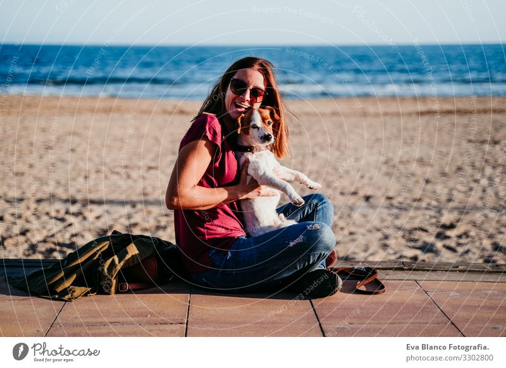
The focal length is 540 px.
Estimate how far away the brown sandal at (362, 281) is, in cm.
417.2
